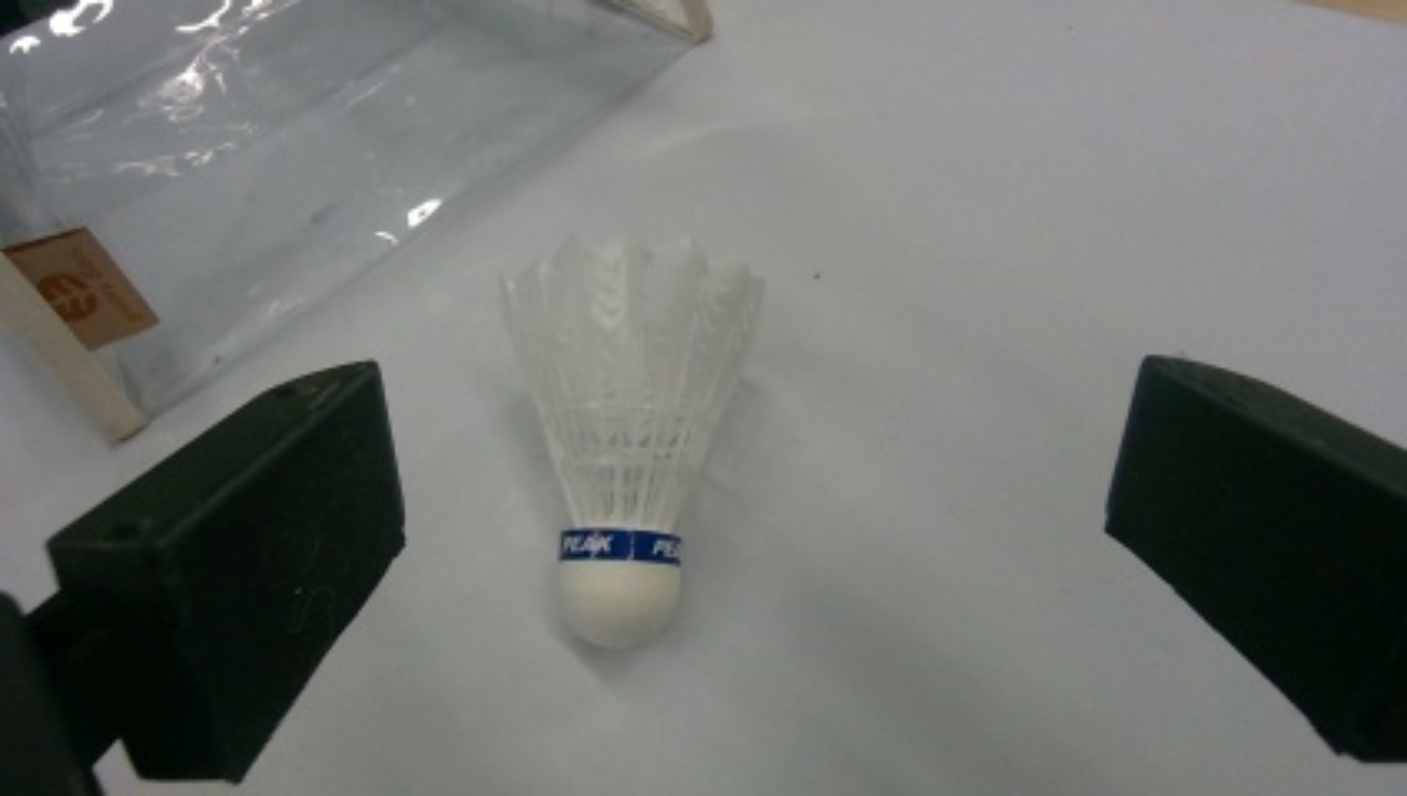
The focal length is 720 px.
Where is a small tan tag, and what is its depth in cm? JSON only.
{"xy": [81, 290], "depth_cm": 18.1}
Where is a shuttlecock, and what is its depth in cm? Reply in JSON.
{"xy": [622, 449], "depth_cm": 15.3}
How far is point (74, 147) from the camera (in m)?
0.304
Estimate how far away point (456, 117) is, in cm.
27.6
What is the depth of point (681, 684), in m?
0.151
